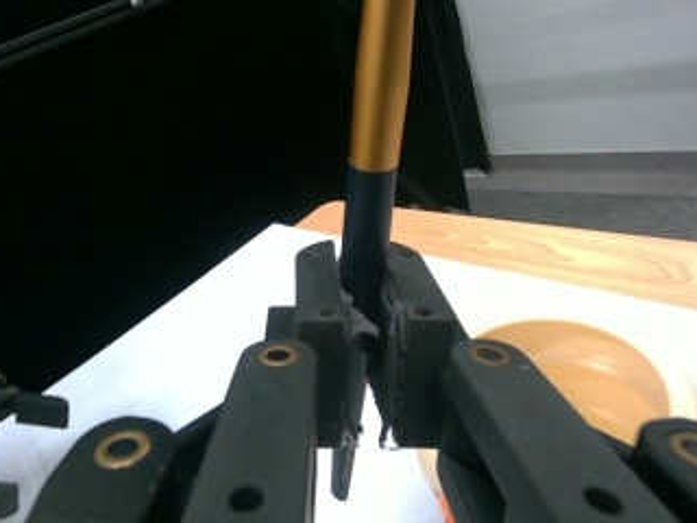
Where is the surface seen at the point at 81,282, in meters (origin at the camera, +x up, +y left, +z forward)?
(-0.046, 0.599, 1.015)

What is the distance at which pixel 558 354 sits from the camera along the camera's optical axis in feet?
0.723

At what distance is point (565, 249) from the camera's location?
1.422 ft

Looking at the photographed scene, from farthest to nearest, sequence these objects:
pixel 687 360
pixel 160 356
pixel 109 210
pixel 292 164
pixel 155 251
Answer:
pixel 292 164 → pixel 155 251 → pixel 109 210 → pixel 160 356 → pixel 687 360

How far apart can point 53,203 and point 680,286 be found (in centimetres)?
105.8

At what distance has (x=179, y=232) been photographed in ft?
3.785

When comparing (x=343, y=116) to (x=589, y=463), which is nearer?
(x=589, y=463)

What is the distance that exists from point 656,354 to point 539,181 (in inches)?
69.51

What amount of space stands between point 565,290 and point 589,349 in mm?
161

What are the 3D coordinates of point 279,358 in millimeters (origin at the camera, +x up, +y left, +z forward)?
(-15, 11, 74)

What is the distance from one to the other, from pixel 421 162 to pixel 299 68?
459mm

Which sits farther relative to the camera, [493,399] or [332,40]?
[332,40]

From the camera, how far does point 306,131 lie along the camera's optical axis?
4.475 feet

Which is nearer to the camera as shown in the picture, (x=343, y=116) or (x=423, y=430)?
(x=423, y=430)

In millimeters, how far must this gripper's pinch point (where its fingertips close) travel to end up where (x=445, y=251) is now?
394

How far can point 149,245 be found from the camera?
110.4cm

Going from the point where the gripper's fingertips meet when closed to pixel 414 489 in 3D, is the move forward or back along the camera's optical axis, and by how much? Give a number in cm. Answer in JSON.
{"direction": "forward", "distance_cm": 15.9}

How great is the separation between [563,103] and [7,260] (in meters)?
1.686

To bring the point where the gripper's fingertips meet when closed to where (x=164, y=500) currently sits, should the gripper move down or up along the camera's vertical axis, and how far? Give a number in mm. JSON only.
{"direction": "down", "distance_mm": 21}

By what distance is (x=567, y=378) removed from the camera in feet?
0.730

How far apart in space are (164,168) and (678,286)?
40.58 inches

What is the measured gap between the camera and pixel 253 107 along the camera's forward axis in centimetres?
123.3

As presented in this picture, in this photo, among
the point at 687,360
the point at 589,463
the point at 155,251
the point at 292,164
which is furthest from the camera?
the point at 292,164

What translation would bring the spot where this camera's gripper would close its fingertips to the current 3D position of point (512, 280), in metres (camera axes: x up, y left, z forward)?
(-0.008, -0.132, 0.281)

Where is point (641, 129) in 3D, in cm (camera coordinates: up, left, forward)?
(41.5, -91.6, 155.7)

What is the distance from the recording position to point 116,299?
3.521 feet

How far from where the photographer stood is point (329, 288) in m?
0.089
